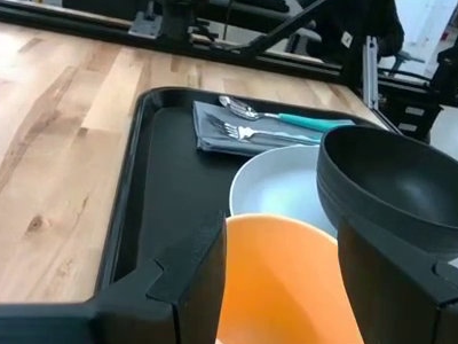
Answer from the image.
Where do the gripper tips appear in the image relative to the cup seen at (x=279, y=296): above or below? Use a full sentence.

The gripper tips appear above the cup seen at (x=279, y=296) in the image.

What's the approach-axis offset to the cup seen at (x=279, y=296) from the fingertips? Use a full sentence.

Looking down the gripper's axis, the fingertips are behind the cup seen at (x=279, y=296) by 8 centimeters.

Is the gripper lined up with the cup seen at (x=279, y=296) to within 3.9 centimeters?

no

